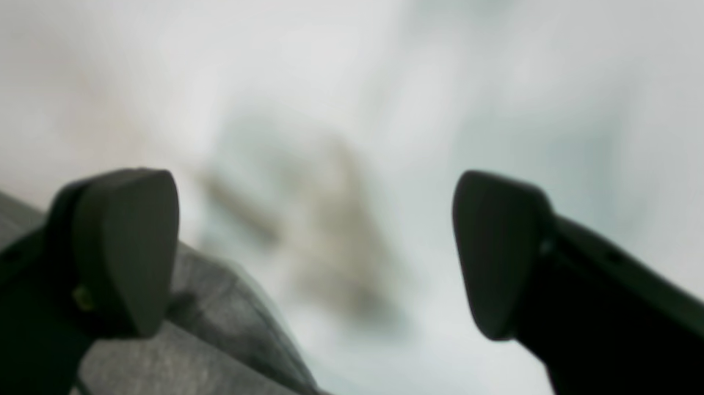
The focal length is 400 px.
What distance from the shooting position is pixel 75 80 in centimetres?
16.5

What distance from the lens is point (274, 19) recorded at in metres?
0.175

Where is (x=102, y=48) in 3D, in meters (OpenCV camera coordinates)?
(-0.108, -0.065, 0.167)

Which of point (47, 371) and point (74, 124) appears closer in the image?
point (47, 371)

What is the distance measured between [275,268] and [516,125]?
0.388ft

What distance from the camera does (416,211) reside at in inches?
6.79

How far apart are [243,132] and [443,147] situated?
0.279ft

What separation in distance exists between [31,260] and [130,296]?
18mm

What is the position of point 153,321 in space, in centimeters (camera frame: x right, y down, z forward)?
(-4.3, 2.7, 8.2)

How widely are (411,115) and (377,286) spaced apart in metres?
0.074

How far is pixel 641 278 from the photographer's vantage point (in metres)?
0.062

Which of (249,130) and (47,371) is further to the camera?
(249,130)

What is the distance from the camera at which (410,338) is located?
6.56 inches

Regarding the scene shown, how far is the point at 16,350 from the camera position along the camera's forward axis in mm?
55

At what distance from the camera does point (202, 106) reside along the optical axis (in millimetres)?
169

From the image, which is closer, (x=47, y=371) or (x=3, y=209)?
(x=47, y=371)

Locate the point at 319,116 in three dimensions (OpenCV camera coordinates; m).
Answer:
(-0.014, -0.034, 0.173)

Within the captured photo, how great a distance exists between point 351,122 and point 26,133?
14.0 centimetres

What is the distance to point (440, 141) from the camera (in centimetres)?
17.6

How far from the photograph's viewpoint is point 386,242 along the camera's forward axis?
0.170 meters

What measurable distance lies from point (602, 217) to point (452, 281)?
68mm
